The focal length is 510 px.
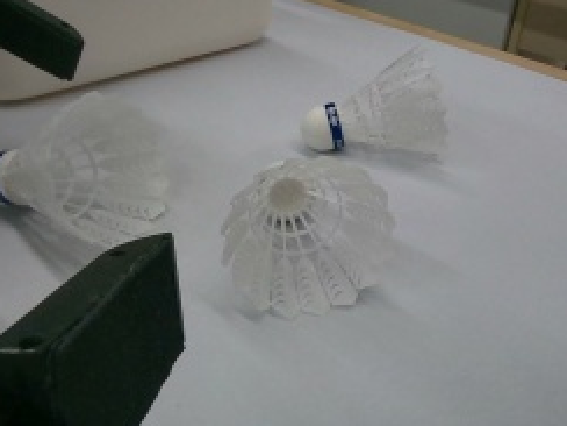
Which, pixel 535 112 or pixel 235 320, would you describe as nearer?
pixel 235 320

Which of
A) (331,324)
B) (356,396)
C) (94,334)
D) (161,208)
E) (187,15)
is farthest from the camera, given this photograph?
(187,15)

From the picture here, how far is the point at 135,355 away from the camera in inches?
3.20

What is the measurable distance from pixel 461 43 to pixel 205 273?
0.412 m

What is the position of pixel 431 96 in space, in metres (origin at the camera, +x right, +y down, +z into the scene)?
(0.080, -0.063, 0.265)

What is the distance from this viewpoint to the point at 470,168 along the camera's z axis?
11.32 inches

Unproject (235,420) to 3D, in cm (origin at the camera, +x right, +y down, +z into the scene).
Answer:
(-1.5, 6.7, 16.4)

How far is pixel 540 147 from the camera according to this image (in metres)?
0.308

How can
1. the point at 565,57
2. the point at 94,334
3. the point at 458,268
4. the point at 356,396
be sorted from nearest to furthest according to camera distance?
1. the point at 94,334
2. the point at 356,396
3. the point at 458,268
4. the point at 565,57

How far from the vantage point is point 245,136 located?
318 mm

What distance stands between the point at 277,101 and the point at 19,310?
8.53 inches

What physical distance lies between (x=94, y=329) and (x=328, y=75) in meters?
0.356

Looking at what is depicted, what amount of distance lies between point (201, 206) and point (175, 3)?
0.640ft

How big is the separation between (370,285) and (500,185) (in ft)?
0.386

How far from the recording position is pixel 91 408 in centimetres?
7.0

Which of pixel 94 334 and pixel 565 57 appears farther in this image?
pixel 565 57

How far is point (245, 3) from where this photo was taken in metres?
0.420

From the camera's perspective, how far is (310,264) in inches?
8.52

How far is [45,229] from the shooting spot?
245 millimetres

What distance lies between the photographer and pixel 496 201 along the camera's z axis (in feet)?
0.856

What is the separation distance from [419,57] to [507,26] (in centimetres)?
131.3

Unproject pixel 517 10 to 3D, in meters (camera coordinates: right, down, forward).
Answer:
(0.658, -0.572, 1.354)
